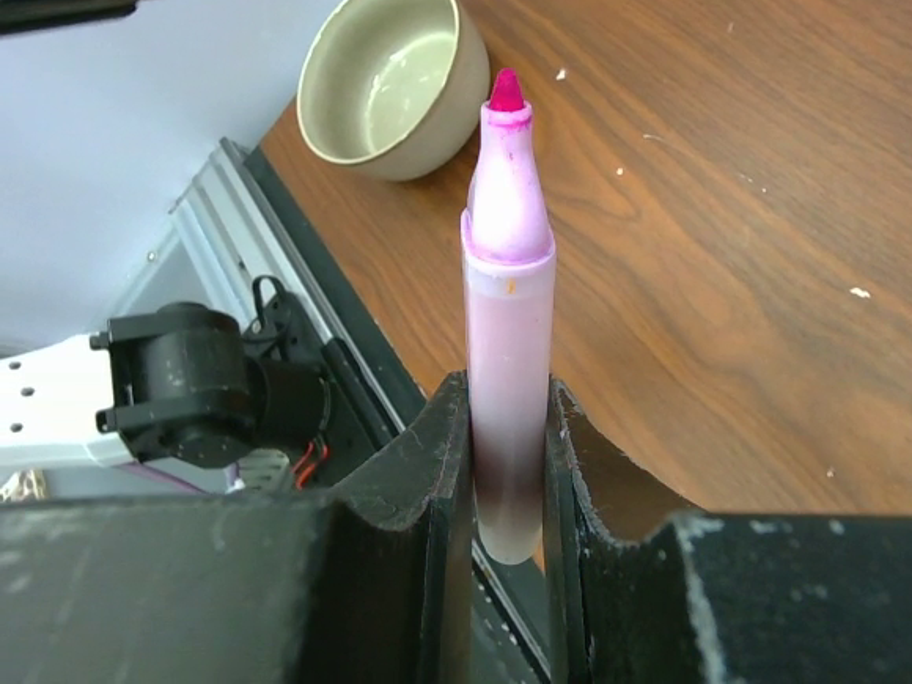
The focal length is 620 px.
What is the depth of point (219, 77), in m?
0.542
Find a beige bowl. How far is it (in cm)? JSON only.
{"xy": [393, 87], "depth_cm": 47.2}
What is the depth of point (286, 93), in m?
0.587
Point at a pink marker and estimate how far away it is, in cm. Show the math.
Location: (508, 244)
Edge pixels: (467, 319), (550, 314)
Apparent size = sqrt((550 - 467)^2 + (319 - 314)^2) = 83 px
Actual size: about 1.3 cm
Depth = focal length * actual size / apparent size = 620 * 1.3 / 83 = 9.7 cm
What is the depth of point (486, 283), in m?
0.093
